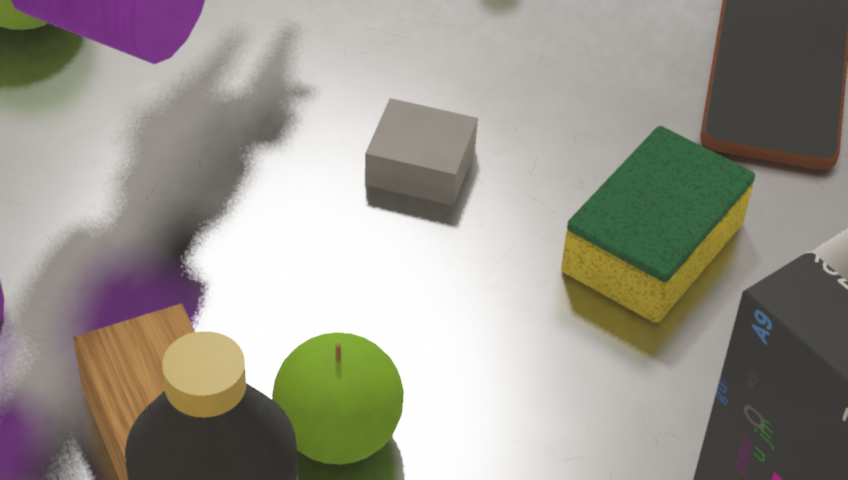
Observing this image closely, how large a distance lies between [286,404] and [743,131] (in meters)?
0.328

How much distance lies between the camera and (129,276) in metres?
0.898

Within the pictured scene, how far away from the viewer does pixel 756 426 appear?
27.76 inches

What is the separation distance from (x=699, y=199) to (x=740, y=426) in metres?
0.207

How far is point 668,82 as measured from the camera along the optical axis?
1013mm

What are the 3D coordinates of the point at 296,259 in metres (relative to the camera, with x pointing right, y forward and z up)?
(-0.066, 0.910, -0.010)

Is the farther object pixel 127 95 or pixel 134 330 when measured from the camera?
pixel 127 95

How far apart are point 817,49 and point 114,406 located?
0.472 m

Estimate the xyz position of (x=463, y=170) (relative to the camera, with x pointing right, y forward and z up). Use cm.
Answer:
(2.1, 94.6, 3.7)

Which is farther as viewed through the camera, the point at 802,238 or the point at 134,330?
the point at 802,238

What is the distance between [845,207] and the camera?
0.951 meters

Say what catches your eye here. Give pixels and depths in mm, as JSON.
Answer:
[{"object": "block", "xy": [420, 151], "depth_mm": 933}]

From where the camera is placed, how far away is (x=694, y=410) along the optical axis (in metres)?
0.854

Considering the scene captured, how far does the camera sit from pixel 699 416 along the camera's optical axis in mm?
852

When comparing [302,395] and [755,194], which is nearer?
[302,395]

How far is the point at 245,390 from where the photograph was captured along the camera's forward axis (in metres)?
0.660

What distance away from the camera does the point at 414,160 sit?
36.56 inches

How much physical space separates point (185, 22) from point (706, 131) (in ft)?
0.981
